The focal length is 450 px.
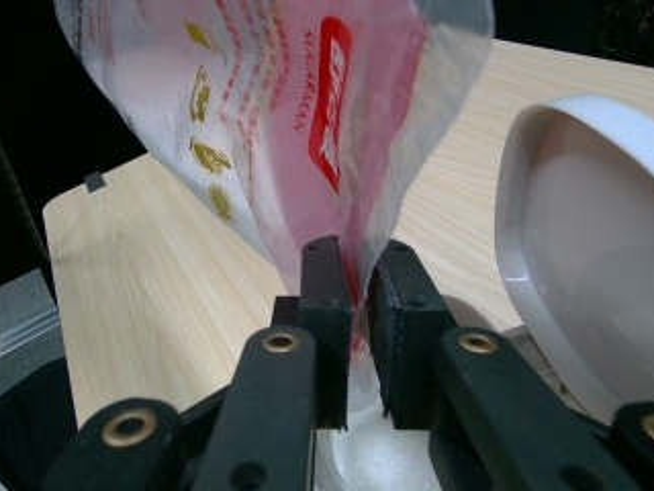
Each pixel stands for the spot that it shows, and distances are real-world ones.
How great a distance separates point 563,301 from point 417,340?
0.084m

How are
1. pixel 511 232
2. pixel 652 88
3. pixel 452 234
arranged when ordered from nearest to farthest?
pixel 511 232 → pixel 452 234 → pixel 652 88

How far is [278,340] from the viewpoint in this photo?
70mm

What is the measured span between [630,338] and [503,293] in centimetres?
18.0

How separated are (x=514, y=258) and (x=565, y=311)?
2.5 cm

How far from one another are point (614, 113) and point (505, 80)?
1.473 ft

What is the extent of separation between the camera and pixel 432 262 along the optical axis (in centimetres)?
32.2

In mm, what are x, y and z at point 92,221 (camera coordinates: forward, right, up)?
(467, -250, 25)

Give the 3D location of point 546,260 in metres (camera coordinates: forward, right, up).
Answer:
(0.143, 0.070, -0.005)

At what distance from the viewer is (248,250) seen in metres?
0.375

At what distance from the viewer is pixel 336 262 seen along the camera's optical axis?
9.3 centimetres

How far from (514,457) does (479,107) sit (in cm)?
46.9

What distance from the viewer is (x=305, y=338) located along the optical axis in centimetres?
6.9

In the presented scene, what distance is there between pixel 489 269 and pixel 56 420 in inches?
14.78

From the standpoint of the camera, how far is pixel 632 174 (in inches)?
3.92

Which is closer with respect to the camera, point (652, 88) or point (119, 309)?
point (119, 309)

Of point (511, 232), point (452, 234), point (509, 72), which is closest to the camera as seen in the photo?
point (511, 232)

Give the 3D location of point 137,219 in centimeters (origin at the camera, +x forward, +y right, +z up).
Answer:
(44.9, -19.3, 2.6)

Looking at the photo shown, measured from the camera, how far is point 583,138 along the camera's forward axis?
0.112 meters

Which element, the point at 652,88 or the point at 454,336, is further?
the point at 652,88

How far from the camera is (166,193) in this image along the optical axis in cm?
47.6

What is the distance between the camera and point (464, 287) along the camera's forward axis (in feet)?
0.982

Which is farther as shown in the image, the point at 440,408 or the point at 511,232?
the point at 511,232
